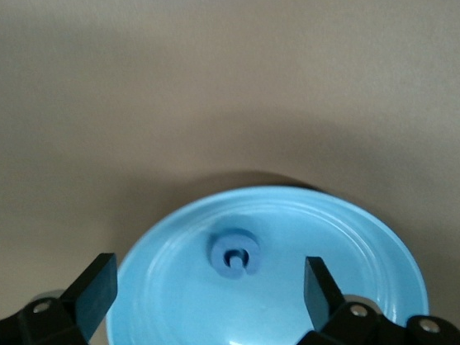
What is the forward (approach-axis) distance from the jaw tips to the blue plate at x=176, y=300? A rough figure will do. 47 millimeters
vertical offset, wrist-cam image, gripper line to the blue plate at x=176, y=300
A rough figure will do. down: 43 millimeters
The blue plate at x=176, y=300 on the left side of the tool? yes
